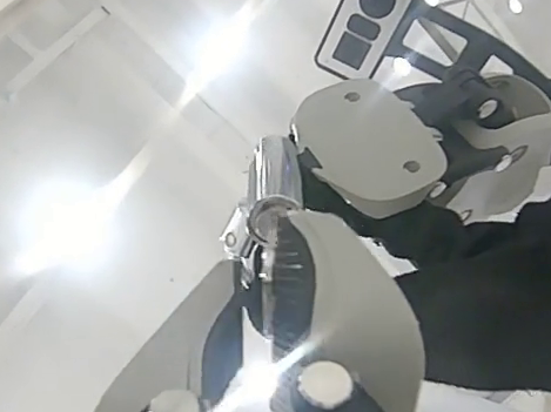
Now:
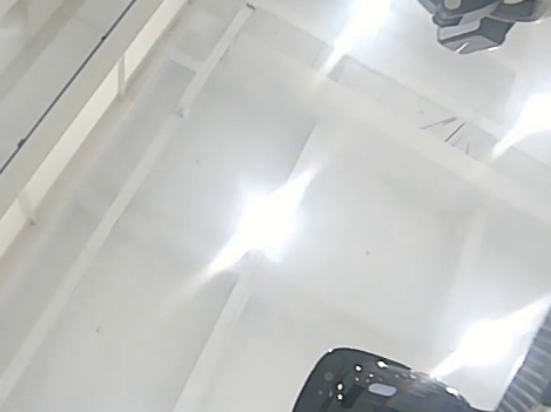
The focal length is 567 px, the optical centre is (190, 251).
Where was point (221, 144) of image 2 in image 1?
[44, 140]
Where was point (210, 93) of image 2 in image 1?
[44, 85]
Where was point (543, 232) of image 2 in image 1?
hidden
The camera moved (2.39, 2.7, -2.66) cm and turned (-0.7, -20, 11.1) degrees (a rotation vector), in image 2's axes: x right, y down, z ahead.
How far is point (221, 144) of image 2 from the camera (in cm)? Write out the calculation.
Same point in image 1: (44, 140)
Lens distortion: small
Corrected for the turn = (44, 140) rotated by (0.7, 20, -11.1) degrees = (225, 147)
Disparity in x = 225 − 221 = 4 px, too small to triangulate
Depth by eye ≈ 386.8 cm
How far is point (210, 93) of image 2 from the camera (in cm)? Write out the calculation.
Same point in image 1: (44, 85)
Lens distortion: small
Corrected for the turn = (44, 85) rotated by (0.7, 20, -11.1) degrees = (215, 95)
Disparity in x = 215 − 210 = 5 px, too small to triangulate
Depth by eye ≈ 395.4 cm
